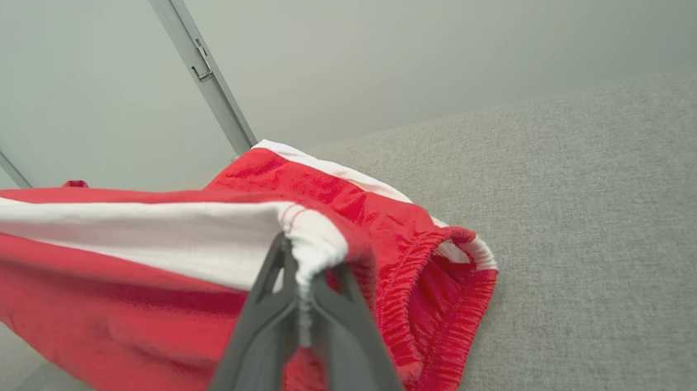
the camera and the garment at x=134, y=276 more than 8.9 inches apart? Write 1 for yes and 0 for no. 0
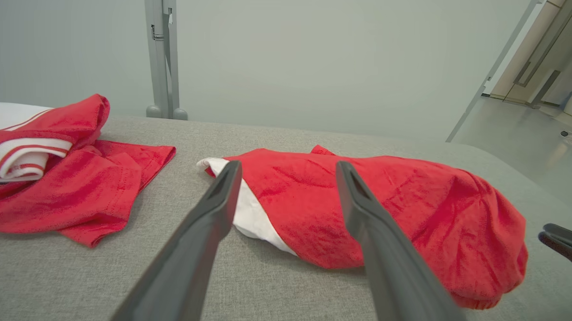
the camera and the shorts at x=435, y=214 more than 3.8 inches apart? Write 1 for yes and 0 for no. 1
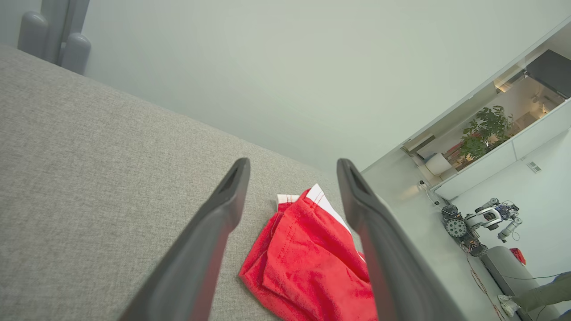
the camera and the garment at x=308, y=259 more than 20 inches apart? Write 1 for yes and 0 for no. 0
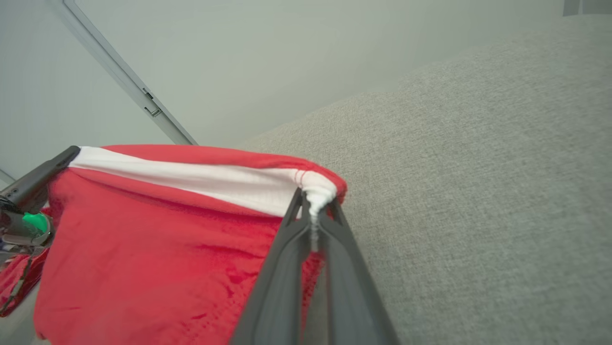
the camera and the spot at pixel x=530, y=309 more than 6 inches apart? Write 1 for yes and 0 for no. 0
